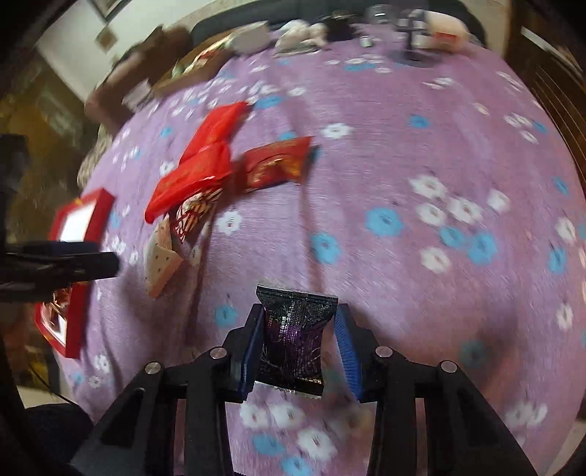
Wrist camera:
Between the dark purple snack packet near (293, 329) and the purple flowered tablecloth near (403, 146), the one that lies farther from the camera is the purple flowered tablecloth.
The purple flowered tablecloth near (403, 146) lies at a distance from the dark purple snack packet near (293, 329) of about 19.4 cm.
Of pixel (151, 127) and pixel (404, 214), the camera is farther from pixel (151, 127).
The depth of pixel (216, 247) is 19.7 cm.
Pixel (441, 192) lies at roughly 16.4 cm from the camera.
